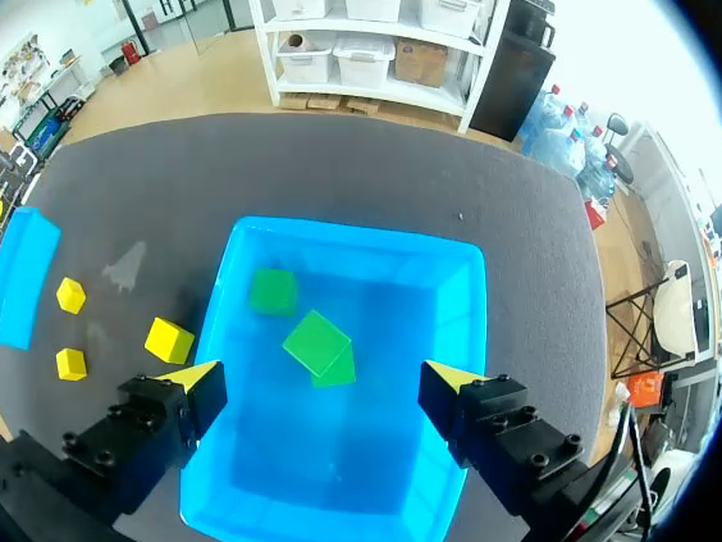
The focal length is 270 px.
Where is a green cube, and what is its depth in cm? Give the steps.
Position in the image: (316, 344)
Opposite edges: (308, 370), (343, 334)
Span in the image = √((343 − 308)² + (370 − 334)²) = 50 px
Actual span ≈ 2.8 cm
Depth = focal length × actual span ÷ span in the image = 270 × 2.8 ÷ 50 = 15.1 cm
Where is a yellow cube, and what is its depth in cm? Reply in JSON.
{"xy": [168, 342], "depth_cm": 18.8}
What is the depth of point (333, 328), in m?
0.152
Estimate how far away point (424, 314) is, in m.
0.211
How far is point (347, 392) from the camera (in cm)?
19.4
